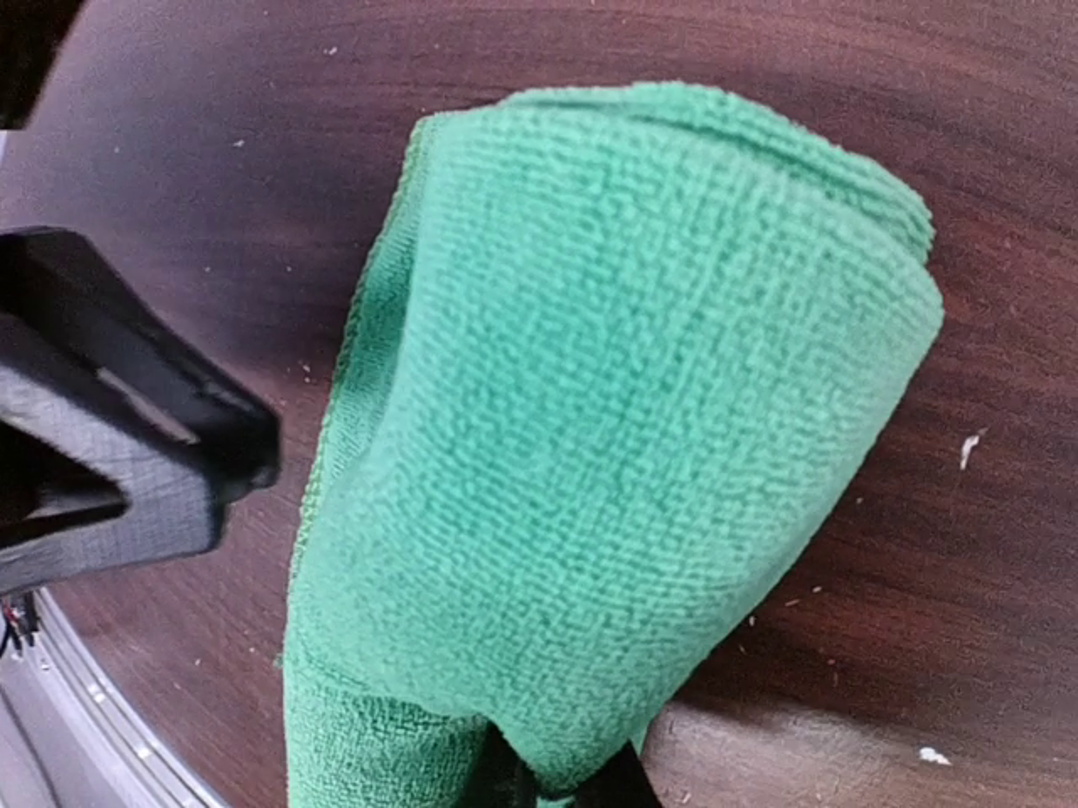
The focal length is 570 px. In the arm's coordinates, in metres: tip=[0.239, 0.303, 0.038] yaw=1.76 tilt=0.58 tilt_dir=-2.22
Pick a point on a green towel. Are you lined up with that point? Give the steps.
Green towel: at (645, 320)
Going straight down, the gripper lands at: (608, 647)
Gap right in the picture ≈ 0.024 m
Gap up in the picture ≈ 0.062 m
Picture right, in the arm's axes = (cos(yaw), sin(yaw)) = (cos(1.76), sin(1.76)) = (-0.188, 0.982)
Picture up, in the arm's axes = (-sin(yaw), cos(yaw)) = (-0.982, -0.188)
Move = gap right × picture right + gap up × picture up = 0.024 × (-0.188, 0.982) + 0.062 × (-0.982, -0.188) = (-0.065, 0.012) m
New position = tip + move = (0.239, 0.303) + (-0.065, 0.012) = (0.174, 0.315) m
Length of the move = √((-0.065)² + 0.012²) = 0.066 m
Lined up (within 0.02 m)? 0.066 ≥ 0.02, so no
